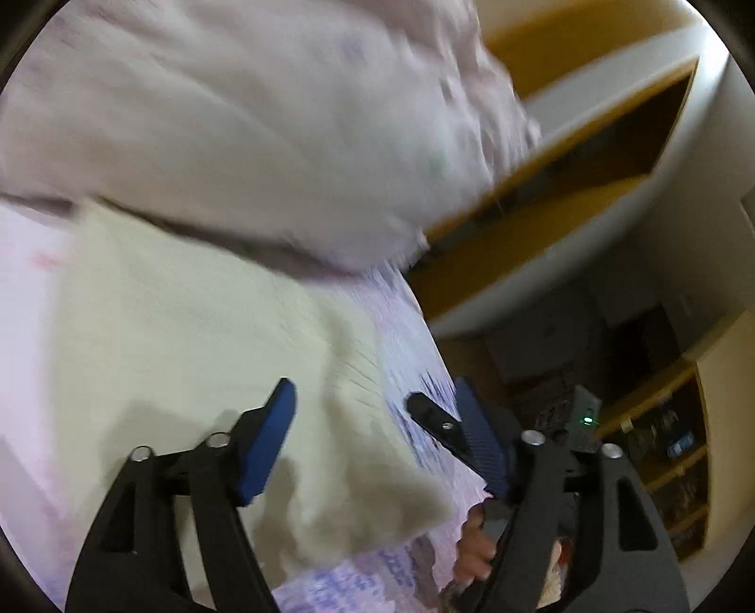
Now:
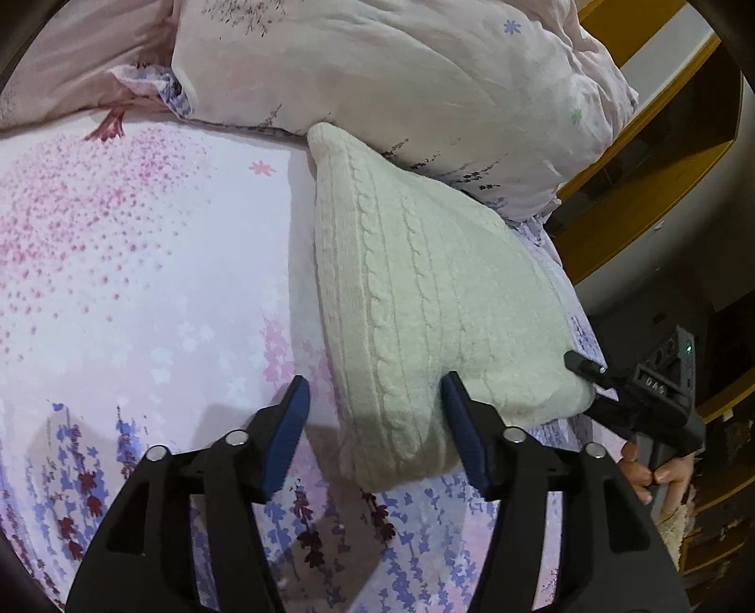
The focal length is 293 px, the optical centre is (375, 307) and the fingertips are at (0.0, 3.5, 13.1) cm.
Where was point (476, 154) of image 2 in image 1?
[288, 216]
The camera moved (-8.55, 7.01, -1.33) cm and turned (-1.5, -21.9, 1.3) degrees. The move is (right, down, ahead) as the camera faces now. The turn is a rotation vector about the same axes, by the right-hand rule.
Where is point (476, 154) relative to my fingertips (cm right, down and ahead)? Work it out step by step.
Same point in image 1: (288, 216)
Lens distortion: too large to triangulate
Depth by eye ≈ 25.1 cm
Right of the camera ≈ 10.0 cm
Down from the camera ≈ -15.3 cm
Offset = (right, down, depth) − fingertips = (10.0, -15.3, 25.1) − (0.0, 3.5, 13.1) = (10.0, -18.8, 12.0) cm
Between the fingers? no
